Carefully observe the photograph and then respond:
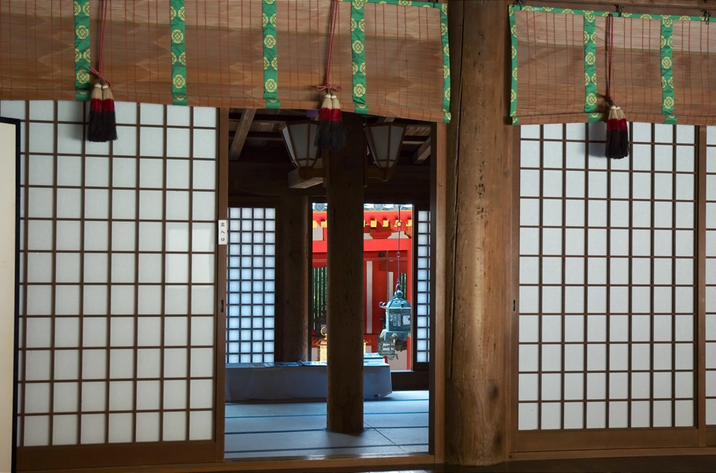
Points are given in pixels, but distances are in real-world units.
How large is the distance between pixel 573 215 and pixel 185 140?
2206 mm

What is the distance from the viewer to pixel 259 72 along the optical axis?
4.00 m

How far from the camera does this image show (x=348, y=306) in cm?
594

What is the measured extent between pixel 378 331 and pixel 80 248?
11285 millimetres

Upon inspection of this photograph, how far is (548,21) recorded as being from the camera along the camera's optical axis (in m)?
4.32

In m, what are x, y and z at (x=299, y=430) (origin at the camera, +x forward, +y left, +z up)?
(5.79, 0.44, -1.46)

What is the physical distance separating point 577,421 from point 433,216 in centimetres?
145

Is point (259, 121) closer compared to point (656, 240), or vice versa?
point (656, 240)

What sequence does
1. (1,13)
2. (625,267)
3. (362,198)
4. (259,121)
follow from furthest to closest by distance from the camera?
1. (259,121)
2. (362,198)
3. (625,267)
4. (1,13)

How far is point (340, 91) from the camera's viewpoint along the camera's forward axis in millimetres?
4082

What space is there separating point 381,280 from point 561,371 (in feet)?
34.0

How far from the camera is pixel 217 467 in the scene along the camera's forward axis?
4012 millimetres

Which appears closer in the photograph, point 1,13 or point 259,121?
point 1,13

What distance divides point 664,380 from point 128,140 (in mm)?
3316

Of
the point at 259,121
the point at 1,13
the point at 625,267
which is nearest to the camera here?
the point at 1,13

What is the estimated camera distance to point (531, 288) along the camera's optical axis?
4.38 m

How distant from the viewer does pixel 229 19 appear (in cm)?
399

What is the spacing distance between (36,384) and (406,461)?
1970 mm

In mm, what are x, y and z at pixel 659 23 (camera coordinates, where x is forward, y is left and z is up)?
(4438, -1733, 1220)

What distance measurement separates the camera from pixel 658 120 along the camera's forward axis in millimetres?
4426

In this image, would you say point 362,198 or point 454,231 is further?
point 362,198

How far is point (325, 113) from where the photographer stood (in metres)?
3.95

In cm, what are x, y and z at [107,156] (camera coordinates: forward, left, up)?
(397, 129, 41)
